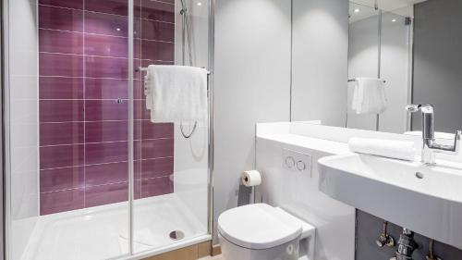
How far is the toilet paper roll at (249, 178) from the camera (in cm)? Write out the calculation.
Edges: (240, 179), (261, 179)
True size: about 15.2 cm
Size in pixels = 261 - 240 = 21 px
Focal length: about 280 px
Depth = focal length * true size / size in pixels = 280 * 15.2 / 21 = 202.7 cm
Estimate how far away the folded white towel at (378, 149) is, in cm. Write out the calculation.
Edges: (348, 145), (417, 152)
True size: about 33.0 cm
Size in pixels = sqrt((417 - 348)^2 + (152 - 145)^2) = 69 px
Depth = focal length * true size / size in pixels = 280 * 33.0 / 69 = 133.9 cm
